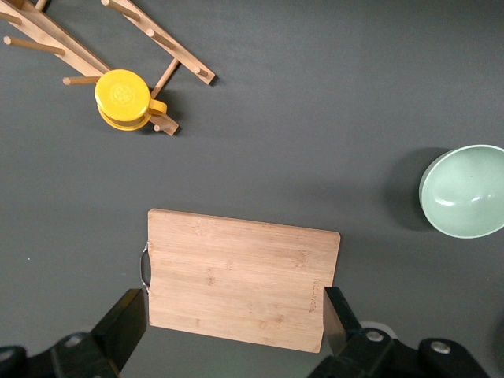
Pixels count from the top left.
remaining TCP advance to the cutting board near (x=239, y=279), in inches? A rough figure will do. Answer in a sentence.
Projected onto the approach axis, the distance from the fingertips to the cutting board comes to 14 inches.

